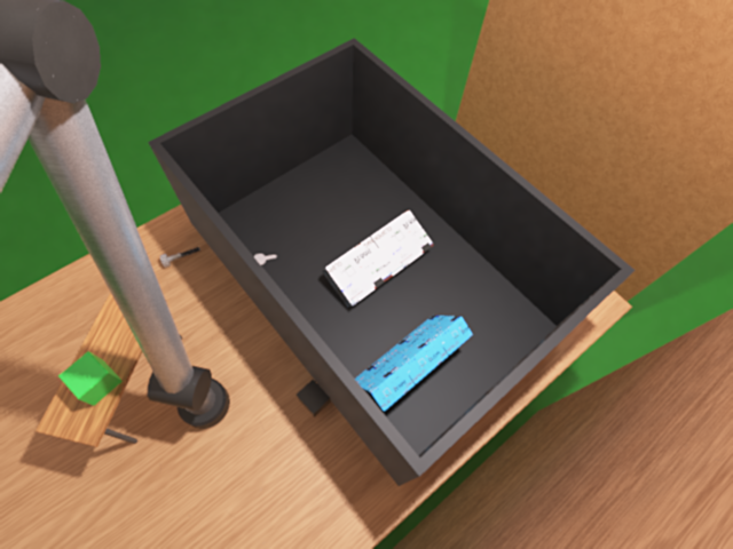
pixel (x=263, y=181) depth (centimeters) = 92.1
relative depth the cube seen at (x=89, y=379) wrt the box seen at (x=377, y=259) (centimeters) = -22.8
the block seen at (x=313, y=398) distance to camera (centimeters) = 71.8
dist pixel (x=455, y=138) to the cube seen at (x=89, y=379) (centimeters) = 62.4
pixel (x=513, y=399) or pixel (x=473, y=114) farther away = pixel (x=473, y=114)
